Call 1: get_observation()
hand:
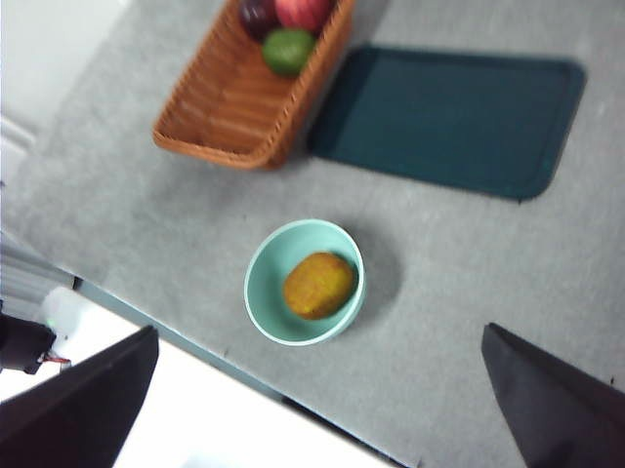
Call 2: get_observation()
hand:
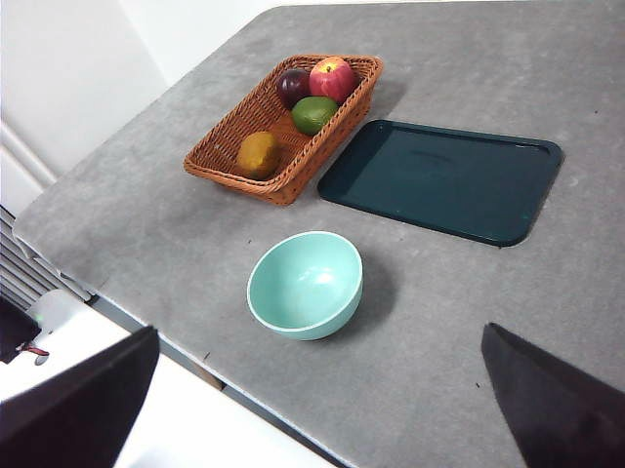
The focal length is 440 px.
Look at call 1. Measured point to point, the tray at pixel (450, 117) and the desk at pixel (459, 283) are 18.1 cm apart.
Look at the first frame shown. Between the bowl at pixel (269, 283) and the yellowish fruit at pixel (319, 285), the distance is 6.2 cm.
